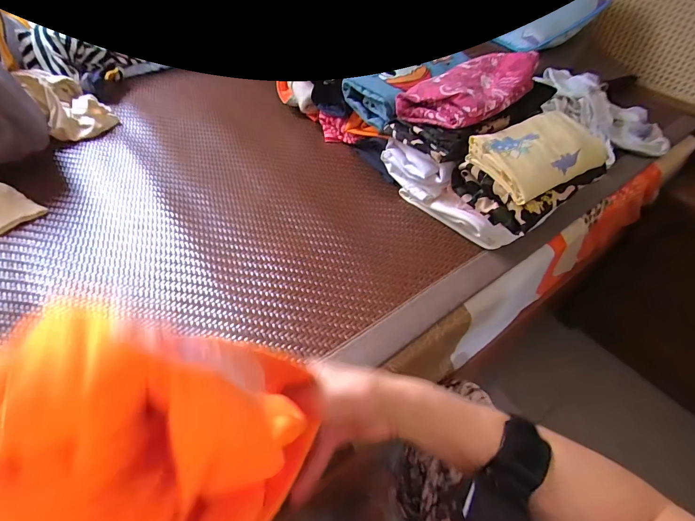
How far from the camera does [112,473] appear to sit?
0.311ft

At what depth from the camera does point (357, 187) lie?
0.626 meters

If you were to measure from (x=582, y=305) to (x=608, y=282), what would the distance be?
14.2cm

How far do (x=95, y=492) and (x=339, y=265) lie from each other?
0.412m

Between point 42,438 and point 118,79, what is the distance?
1.008 m

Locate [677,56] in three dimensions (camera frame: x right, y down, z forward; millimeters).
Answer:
(873, -541, 970)

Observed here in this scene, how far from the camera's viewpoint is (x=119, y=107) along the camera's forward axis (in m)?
0.763

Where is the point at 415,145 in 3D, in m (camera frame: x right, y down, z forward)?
(0.097, -0.165, 0.525)

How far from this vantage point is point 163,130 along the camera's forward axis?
0.727 m

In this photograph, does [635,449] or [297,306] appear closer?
[297,306]

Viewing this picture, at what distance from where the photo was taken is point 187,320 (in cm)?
42.4

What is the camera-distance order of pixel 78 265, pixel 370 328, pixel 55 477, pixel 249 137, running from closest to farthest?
pixel 55 477 → pixel 370 328 → pixel 78 265 → pixel 249 137

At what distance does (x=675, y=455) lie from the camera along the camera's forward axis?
3.446 feet

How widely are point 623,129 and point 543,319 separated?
698 mm

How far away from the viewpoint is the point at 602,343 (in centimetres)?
108.5

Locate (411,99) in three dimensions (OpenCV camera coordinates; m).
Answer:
(0.092, -0.231, 0.527)

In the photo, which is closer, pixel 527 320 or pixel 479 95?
pixel 479 95

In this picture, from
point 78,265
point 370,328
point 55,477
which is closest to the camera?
point 55,477

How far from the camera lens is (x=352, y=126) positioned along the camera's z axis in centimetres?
67.5

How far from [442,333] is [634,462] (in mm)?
1276

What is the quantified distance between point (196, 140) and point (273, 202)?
0.260m

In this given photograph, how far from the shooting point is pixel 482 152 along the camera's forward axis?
0.473 m
